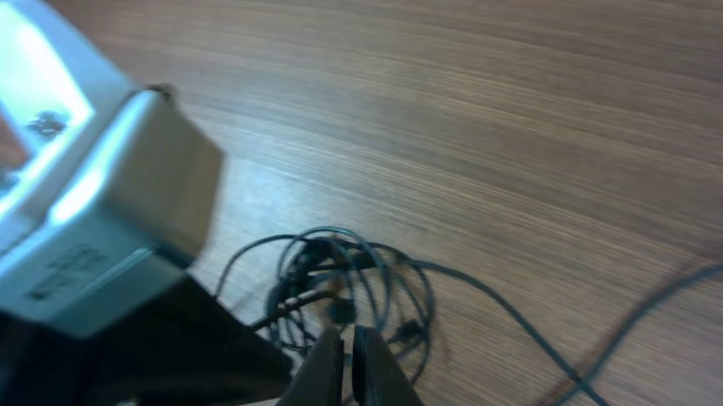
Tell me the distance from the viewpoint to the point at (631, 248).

~270 millimeters

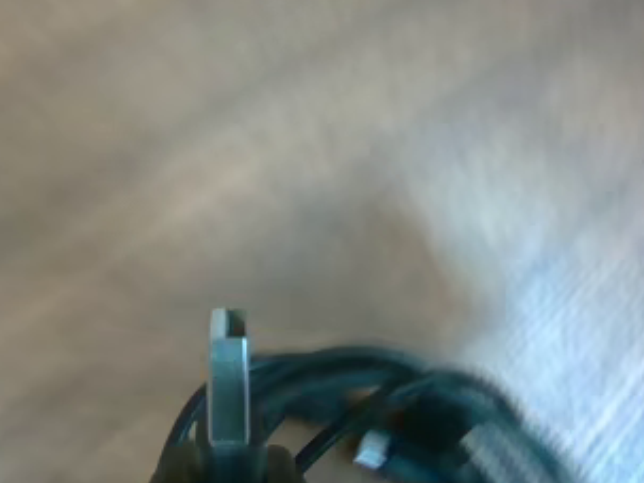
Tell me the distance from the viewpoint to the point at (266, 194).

~208 millimeters

